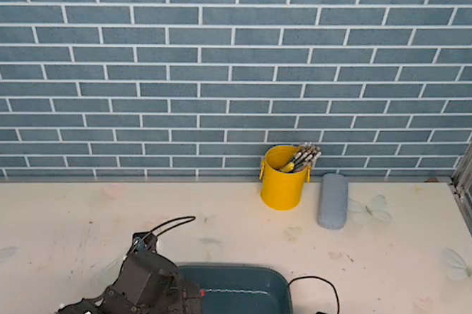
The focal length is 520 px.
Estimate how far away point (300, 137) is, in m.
1.169
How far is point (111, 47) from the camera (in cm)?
100.8
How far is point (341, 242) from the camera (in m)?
1.131
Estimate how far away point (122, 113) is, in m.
1.122
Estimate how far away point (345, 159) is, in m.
1.225
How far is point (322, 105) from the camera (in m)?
1.113
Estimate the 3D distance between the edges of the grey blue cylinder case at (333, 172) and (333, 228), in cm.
15.0
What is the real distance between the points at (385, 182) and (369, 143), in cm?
12.8
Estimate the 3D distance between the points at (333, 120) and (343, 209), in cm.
19.6
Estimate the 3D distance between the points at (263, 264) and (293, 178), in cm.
20.1
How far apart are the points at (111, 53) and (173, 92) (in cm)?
14.9
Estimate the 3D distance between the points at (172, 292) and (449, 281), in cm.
63.7
